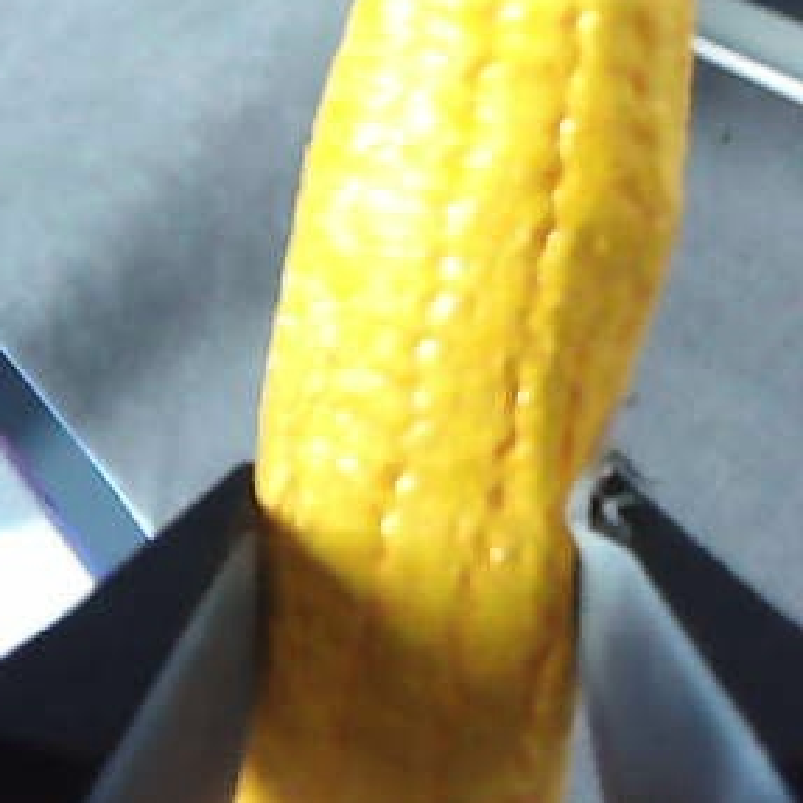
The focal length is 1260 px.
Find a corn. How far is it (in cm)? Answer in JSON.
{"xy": [471, 286], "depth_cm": 11.0}
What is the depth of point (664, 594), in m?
0.100
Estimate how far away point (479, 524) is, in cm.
11.1
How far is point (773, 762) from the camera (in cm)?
7.8
